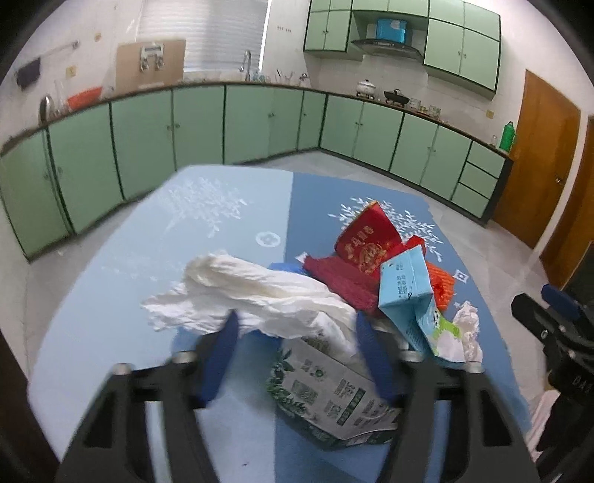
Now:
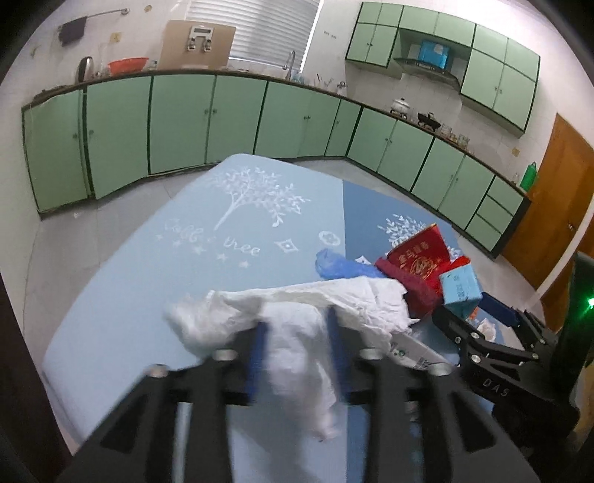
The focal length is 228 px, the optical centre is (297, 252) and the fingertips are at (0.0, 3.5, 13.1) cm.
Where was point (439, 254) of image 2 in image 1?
[387, 237]
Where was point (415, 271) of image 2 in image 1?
[365, 261]
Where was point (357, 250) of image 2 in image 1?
[299, 247]
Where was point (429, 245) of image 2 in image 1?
[373, 229]
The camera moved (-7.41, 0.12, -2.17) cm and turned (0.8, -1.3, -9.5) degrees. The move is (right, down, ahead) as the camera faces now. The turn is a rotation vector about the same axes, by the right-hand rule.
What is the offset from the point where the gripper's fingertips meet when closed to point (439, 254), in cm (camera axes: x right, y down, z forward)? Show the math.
In image 1: (387, 237)
Lens distortion: too large to triangulate
Depth ≈ 23.5 cm
Right of the camera ≈ 17.2 cm
Down from the camera ≈ 0.2 cm
From the fingertips = (right, down, depth) − fingertips = (17.2, 0.2, 23.5) − (0.0, 3.5, 13.1) = (17.2, -3.3, 10.4) cm
Would the fingertips close on that exact spot? no
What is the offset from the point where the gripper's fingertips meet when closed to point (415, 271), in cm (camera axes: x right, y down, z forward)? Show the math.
In image 1: (365, 261)
Lens distortion: too large to triangulate
Depth ≈ 26.2 cm
Right of the camera ≈ 15.1 cm
Down from the camera ≈ 2.5 cm
From the fingertips = (right, down, depth) − fingertips = (15.1, 2.5, 26.2) − (0.0, 3.5, 13.1) = (15.1, -1.0, 13.1) cm
Would the fingertips close on that exact spot? no
